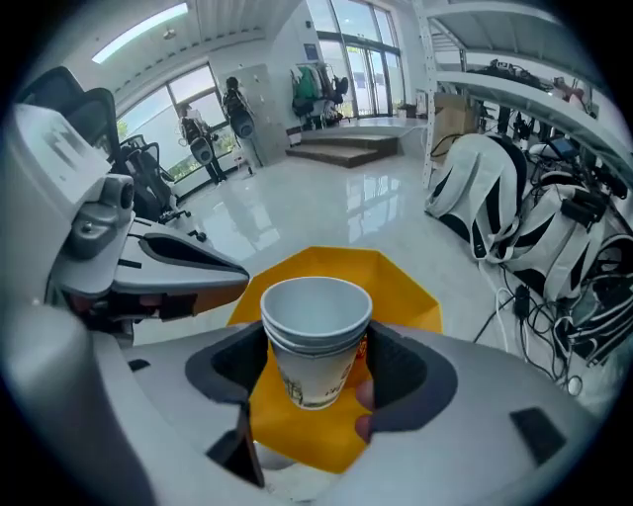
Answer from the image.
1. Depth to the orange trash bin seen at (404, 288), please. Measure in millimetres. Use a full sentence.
By my estimate, the orange trash bin seen at (404, 288) is 157 millimeters from the camera.
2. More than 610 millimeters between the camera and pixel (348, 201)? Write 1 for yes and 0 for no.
1
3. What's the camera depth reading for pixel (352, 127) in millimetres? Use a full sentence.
Seen from the camera, pixel (352, 127) lies at a depth of 1624 millimeters.
